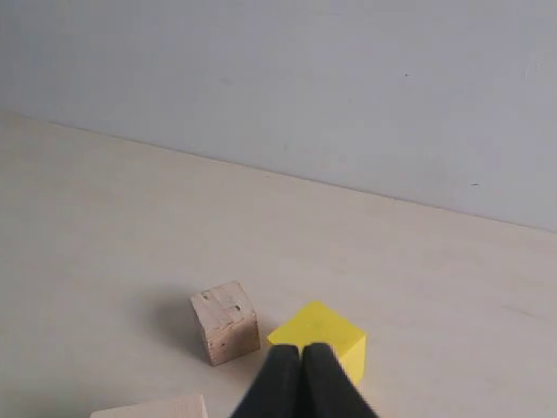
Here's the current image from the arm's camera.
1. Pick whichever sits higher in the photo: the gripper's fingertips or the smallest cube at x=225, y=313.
the smallest cube at x=225, y=313
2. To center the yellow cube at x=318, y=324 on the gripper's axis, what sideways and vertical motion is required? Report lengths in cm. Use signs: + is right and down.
2.3, 15.5
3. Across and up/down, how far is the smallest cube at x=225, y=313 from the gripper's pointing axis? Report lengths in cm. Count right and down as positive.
-6.0, 16.1
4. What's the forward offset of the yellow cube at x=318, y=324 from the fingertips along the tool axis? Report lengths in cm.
29.5
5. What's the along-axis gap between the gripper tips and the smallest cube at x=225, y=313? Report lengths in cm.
32.7
